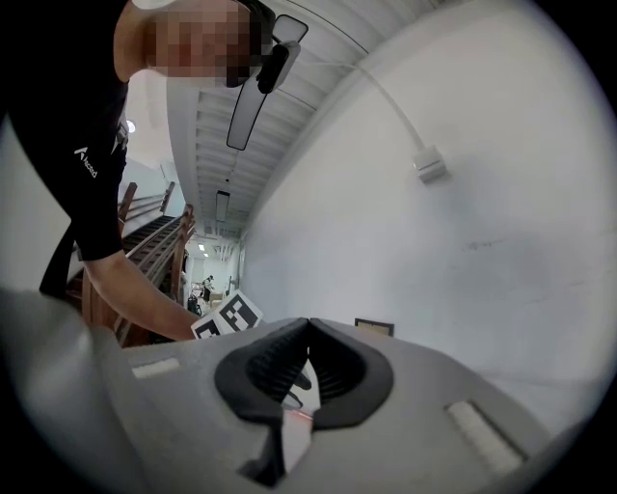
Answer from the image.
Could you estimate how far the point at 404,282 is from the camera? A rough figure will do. 413 millimeters
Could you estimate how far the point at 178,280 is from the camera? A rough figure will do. 2184 millimeters
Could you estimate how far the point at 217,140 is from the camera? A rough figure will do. 1497 millimeters
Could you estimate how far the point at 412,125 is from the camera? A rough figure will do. 414 millimeters
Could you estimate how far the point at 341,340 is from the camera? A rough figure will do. 69 millimeters
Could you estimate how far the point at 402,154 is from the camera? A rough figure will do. 459 millimeters
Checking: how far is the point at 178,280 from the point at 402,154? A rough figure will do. 3454 millimeters
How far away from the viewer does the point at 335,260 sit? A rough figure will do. 712 millimeters
